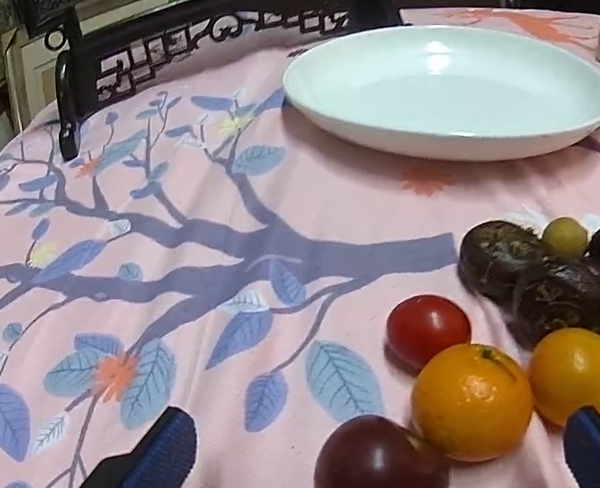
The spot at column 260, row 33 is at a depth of 49.6 cm.
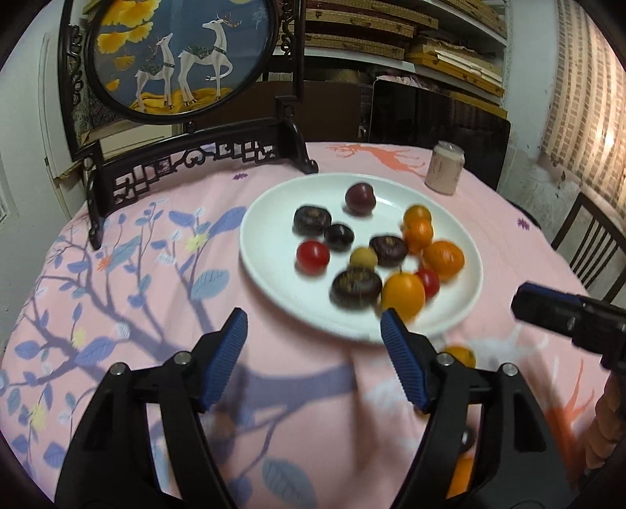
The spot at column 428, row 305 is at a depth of 20.4 cm.
